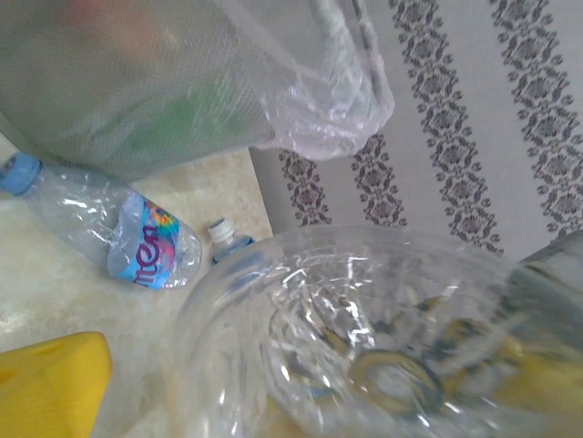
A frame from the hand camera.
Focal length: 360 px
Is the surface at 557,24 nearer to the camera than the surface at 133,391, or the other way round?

surface at 133,391

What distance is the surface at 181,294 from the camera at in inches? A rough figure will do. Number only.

17

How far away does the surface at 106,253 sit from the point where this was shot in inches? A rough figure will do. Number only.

12

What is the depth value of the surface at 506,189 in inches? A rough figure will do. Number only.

22

